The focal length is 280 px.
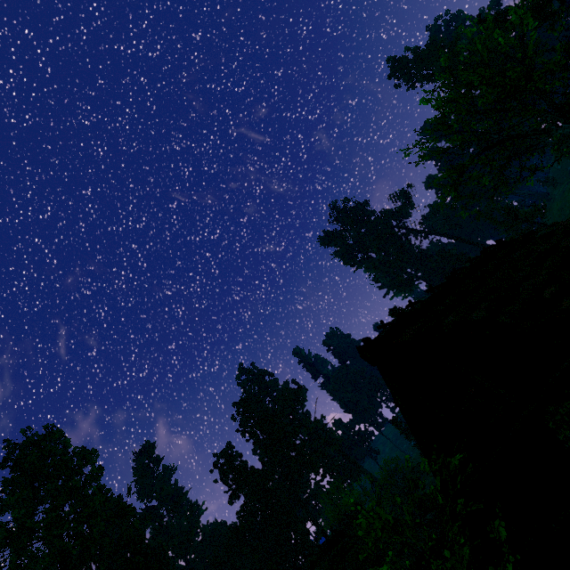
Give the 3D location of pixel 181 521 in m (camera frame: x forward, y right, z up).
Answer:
(70.75, -25.76, -58.70)

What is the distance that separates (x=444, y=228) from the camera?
70688 millimetres

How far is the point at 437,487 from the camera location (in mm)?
7234

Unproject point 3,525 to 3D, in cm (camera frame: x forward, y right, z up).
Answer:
(3856, -3814, -3248)

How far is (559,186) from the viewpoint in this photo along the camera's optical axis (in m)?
74.6

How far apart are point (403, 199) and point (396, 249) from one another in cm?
1351

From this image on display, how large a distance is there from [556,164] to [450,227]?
136ft

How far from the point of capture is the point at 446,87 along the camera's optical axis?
17.1 meters

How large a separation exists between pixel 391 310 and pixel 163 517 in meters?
81.1

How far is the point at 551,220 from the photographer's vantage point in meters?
66.6

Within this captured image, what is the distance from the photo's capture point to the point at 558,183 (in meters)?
71.1

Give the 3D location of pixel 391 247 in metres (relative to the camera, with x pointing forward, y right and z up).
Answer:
(78.38, 29.27, 10.41)

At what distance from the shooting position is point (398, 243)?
79.3m

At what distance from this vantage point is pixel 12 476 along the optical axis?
4253 centimetres

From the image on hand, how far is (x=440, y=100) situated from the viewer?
62.6 ft
